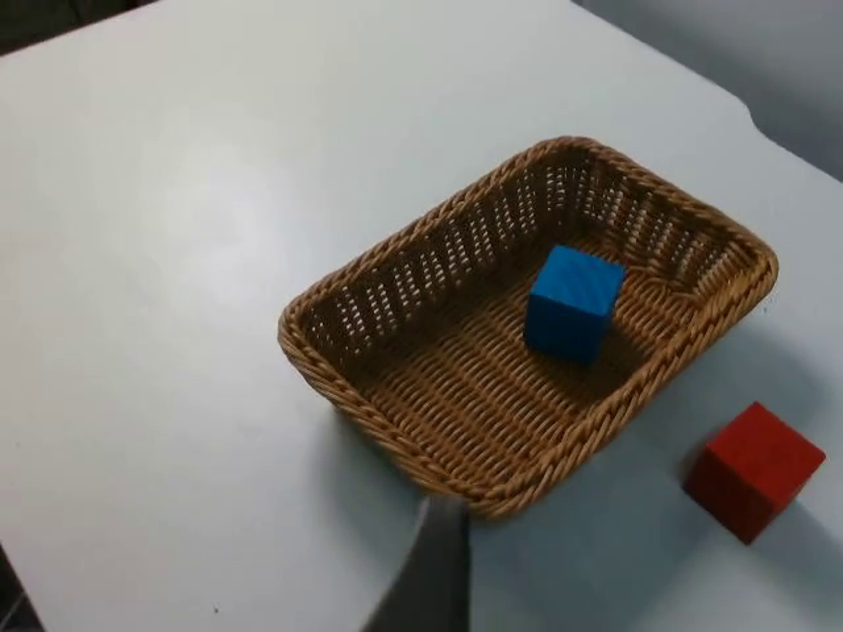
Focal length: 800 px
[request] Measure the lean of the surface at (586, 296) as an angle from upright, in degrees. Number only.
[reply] 89
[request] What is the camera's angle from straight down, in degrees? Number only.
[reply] 41
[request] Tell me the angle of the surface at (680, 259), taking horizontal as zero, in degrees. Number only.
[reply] 73
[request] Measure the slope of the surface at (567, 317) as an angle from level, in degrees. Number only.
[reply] 89
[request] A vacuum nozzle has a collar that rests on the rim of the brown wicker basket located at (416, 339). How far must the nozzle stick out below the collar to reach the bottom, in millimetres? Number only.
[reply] 59
